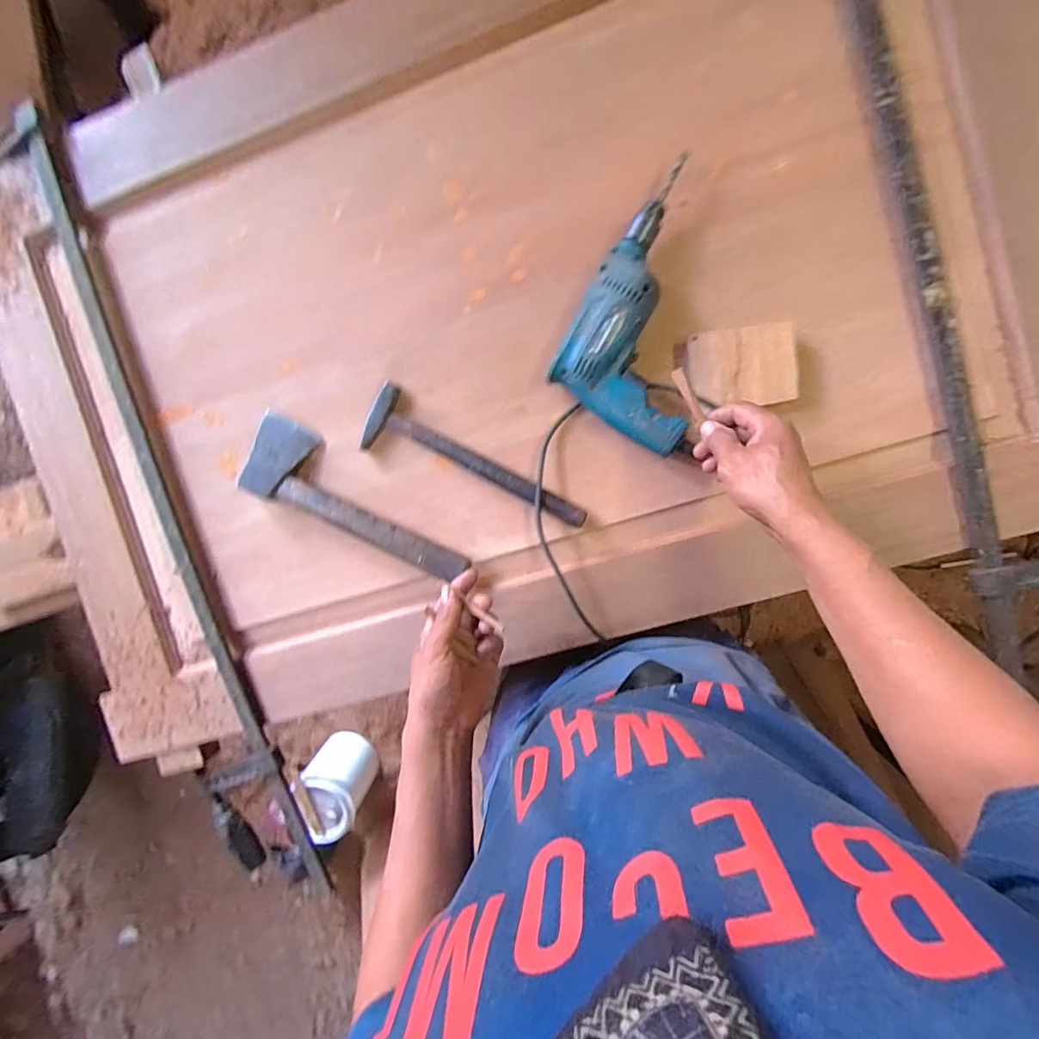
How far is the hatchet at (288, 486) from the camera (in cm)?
63.8
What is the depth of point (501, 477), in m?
0.608
